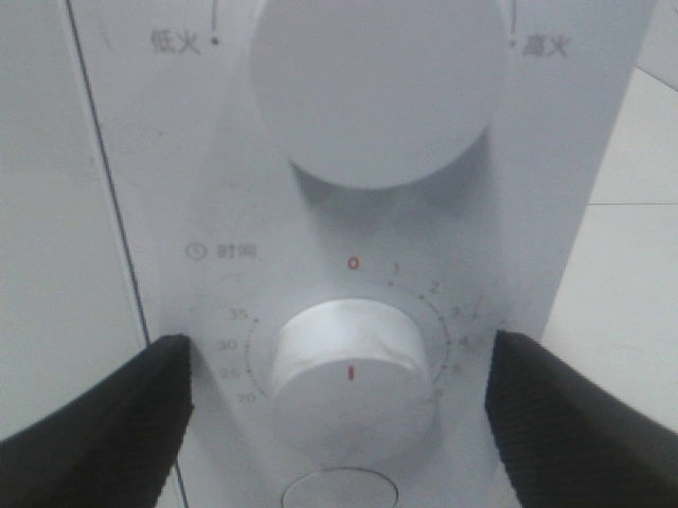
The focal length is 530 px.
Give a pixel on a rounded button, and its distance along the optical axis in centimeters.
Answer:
[339,491], 16.0 centimeters

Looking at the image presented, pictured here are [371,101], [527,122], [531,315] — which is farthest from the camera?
[531,315]

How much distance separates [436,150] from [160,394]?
68 mm

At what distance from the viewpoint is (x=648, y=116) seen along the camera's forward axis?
1.880 feet

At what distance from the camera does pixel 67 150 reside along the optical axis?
9.6 centimetres

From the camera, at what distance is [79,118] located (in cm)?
9.2

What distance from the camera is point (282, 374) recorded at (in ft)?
0.366

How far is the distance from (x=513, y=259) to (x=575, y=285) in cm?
24.8

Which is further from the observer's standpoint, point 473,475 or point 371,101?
point 473,475

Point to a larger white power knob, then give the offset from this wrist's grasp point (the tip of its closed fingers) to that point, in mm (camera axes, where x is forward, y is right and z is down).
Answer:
[377,86], offset (-46, 5, -52)

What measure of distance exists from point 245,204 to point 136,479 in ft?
0.170

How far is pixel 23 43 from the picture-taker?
85 mm

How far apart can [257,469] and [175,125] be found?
0.103 m

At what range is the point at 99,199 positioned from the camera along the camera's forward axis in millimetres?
102

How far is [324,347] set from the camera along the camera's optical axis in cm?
10.9

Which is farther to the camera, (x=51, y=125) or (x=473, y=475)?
(x=473, y=475)

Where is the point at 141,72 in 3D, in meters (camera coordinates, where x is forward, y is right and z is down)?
(0.088, -0.033, -0.027)

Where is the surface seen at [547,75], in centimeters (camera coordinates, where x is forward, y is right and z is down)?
(9.3, 3.6, -2.7)

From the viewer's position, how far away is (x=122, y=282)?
113 millimetres

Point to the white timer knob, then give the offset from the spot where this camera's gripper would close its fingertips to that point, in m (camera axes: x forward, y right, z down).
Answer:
(354, 366), offset (-0.013, 0.003, -0.004)
